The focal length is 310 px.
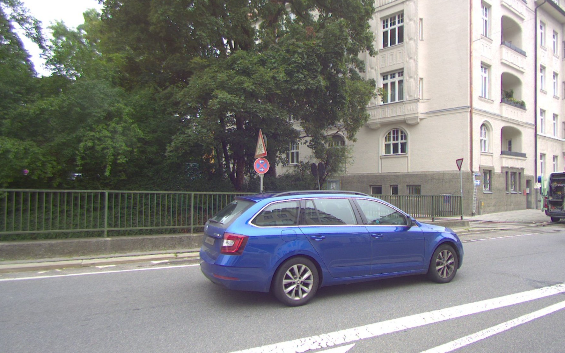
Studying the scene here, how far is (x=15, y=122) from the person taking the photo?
1054cm

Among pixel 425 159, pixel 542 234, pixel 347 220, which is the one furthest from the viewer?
pixel 425 159

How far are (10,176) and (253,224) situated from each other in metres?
10.7

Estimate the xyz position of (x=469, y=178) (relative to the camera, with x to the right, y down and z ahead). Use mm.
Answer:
(11980, 104, 19770)

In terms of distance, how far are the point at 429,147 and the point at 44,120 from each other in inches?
823

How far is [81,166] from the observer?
11.9 m

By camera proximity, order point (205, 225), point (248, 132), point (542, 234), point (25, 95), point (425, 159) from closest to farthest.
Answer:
point (205, 225) < point (542, 234) < point (25, 95) < point (248, 132) < point (425, 159)

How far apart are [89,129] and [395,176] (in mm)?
18819

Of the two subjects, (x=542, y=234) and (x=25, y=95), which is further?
(x=25, y=95)

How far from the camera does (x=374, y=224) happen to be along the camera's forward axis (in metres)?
4.62

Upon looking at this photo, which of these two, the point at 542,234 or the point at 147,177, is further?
the point at 147,177

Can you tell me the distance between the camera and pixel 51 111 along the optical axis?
34.8 feet

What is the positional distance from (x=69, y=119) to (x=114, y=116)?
161cm

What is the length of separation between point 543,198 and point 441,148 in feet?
20.4

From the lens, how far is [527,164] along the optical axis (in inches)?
971

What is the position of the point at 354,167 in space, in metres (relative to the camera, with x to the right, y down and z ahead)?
(5.70, -0.67, 24.73)

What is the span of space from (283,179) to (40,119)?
37.6ft

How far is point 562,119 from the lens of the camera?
28.2 meters

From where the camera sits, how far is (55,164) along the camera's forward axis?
11.2 m

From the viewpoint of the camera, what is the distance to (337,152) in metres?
15.3

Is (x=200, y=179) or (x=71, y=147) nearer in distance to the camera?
(x=71, y=147)

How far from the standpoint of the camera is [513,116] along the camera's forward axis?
914 inches

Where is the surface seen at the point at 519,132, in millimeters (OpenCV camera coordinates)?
(18373, -3286, 23997)
